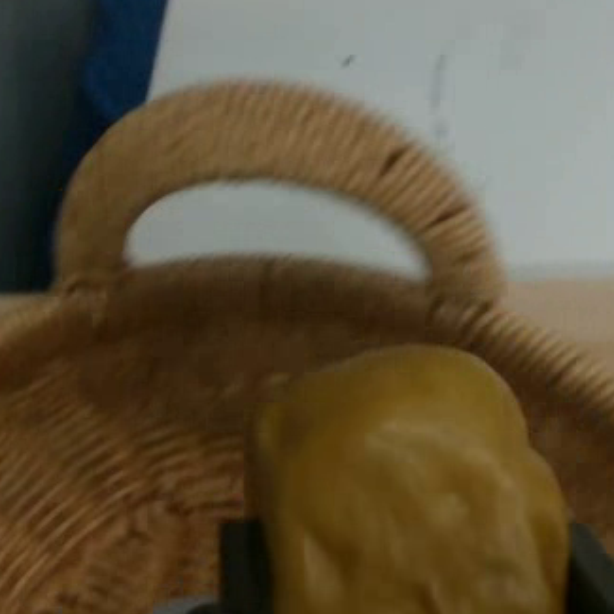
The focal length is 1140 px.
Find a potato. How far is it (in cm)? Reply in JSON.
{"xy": [410, 545], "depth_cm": 14.9}
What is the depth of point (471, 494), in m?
0.153
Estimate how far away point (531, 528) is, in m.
0.154
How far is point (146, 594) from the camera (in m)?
0.324
